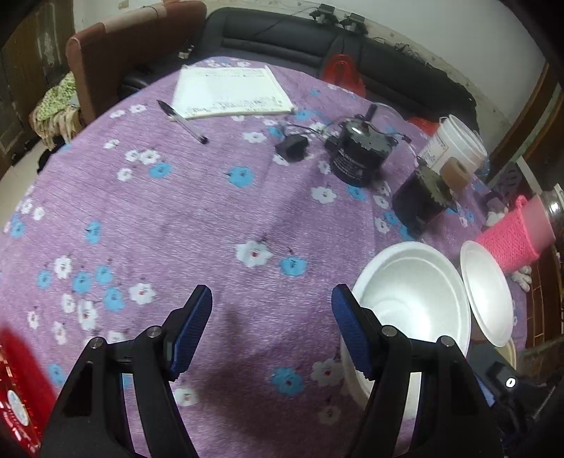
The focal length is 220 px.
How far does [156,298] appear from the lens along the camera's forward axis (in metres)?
0.14

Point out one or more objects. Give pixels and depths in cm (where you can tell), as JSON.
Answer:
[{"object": "notepad", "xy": [229, 92], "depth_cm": 28.3}, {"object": "red packet", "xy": [21, 388]}, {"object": "small adapter", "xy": [293, 148], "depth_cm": 22.2}, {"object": "white bucket", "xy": [455, 144]}, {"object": "tape roll", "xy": [457, 174]}, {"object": "pen", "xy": [183, 122], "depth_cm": 23.5}]

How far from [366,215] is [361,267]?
0.197 ft

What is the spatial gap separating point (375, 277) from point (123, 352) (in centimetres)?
14.7

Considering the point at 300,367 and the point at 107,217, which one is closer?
the point at 300,367

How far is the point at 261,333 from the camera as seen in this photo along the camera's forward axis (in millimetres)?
138

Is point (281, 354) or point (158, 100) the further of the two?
point (158, 100)

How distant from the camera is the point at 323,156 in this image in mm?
238

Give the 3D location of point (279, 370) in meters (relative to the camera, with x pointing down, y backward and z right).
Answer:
(0.096, -0.127, 0.006)

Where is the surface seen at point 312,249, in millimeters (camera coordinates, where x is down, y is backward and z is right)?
(16, -176, 34)

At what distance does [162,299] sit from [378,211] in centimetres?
21.9

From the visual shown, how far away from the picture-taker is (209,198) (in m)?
0.19

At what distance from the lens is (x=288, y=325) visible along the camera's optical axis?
0.14 metres

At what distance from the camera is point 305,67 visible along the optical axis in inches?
35.62

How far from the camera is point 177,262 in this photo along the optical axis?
0.15 m

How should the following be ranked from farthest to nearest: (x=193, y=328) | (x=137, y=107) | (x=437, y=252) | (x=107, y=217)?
(x=137, y=107)
(x=107, y=217)
(x=437, y=252)
(x=193, y=328)

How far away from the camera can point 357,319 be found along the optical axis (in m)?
0.08

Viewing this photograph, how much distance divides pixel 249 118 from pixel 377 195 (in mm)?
187
